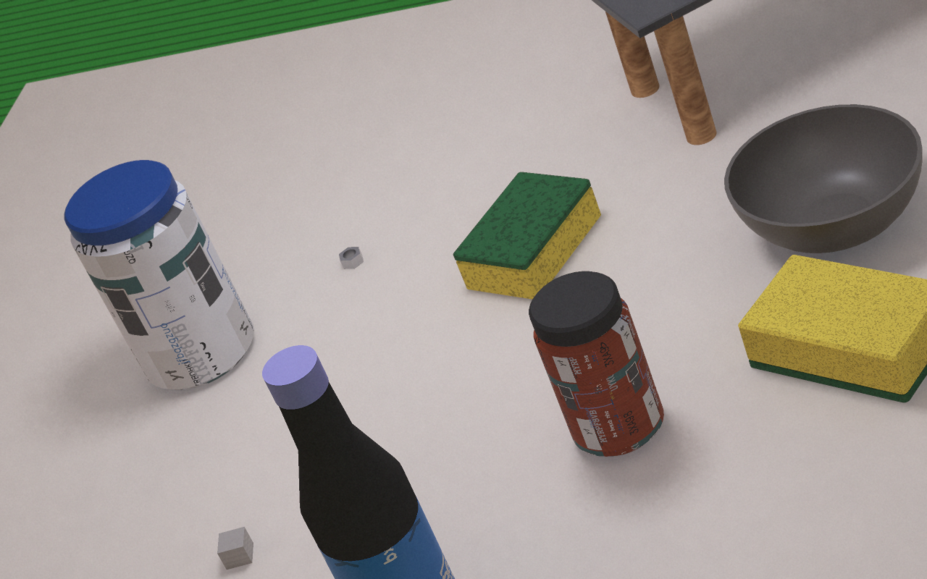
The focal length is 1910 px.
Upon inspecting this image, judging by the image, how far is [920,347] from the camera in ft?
3.754

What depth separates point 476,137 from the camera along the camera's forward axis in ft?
5.005

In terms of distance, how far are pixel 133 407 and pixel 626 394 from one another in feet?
1.354

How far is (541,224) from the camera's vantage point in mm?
1346

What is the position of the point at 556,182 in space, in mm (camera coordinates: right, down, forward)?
(67, -78, 1380)

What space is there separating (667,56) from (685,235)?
0.442 ft

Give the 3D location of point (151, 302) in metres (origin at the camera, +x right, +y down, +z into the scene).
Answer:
(-0.217, 0.009, 1.329)

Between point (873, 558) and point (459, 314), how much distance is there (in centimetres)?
39.4

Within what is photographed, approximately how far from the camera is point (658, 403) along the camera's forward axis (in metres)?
1.187

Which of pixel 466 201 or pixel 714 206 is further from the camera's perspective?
pixel 466 201

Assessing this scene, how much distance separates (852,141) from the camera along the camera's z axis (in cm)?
131.9

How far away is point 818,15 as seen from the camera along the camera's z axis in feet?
4.936

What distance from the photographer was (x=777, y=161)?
4.354 feet

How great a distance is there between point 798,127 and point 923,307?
219 mm

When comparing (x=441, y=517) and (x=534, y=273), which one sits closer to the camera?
(x=441, y=517)

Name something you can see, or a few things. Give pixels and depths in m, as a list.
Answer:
- bottle [350,482]: 0.999 m
- nut [350,258]: 1.435 m

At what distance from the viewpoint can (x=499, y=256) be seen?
1332mm

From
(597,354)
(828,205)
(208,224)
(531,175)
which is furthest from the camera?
(208,224)
